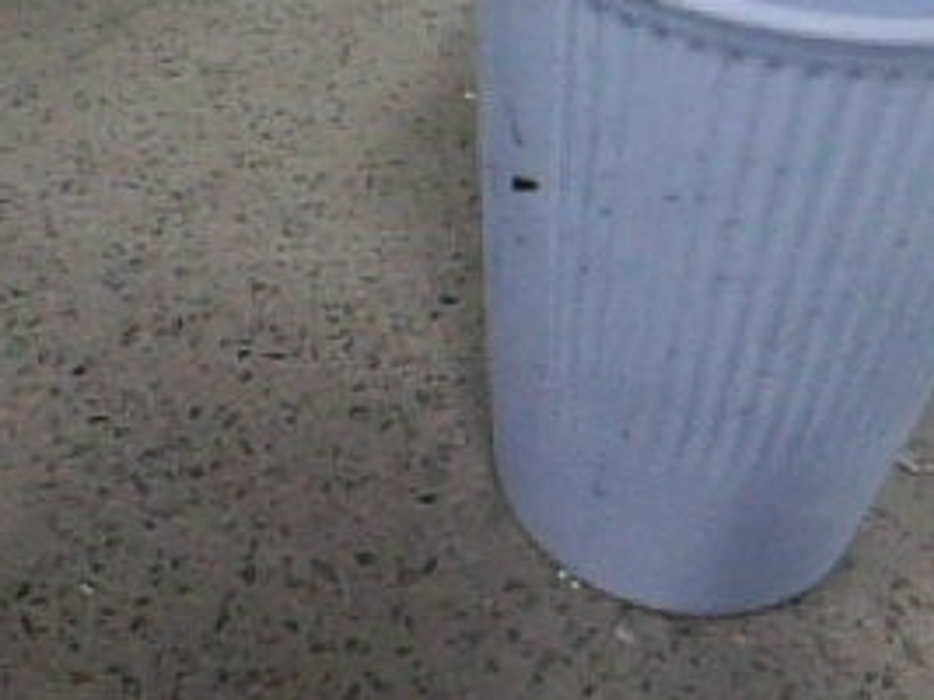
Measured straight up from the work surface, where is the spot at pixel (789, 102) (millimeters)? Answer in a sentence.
Relative to the work surface, the height of the spot at pixel (789, 102) is 99 millimeters.
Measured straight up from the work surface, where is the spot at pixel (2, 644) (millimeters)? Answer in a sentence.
The spot at pixel (2, 644) is 0 millimeters above the work surface.
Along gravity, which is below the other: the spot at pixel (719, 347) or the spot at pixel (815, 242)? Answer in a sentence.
The one that's lower is the spot at pixel (719, 347).
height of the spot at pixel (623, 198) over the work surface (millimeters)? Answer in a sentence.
Measured up from the work surface, the spot at pixel (623, 198) is at 77 millimeters.
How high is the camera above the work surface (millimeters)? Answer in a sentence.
The lens's height over the work surface is 197 millimeters.
